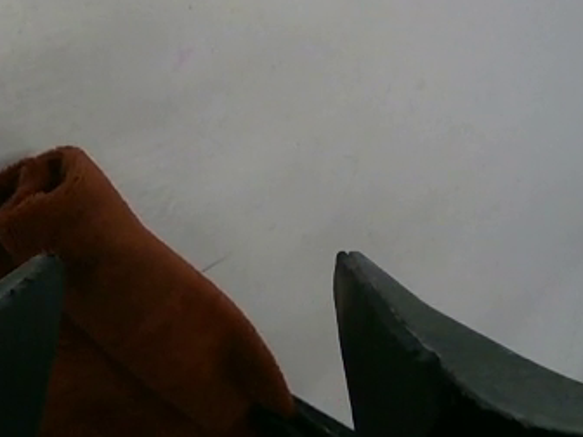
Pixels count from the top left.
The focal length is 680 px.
Is the gripper going to be short of the brown cloth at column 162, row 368 even after moving 0.03 m in the direction it points? Reply YES or NO.
NO.
Determine the left-right offset of the brown cloth from the fingertips.
0.016 m to the left.
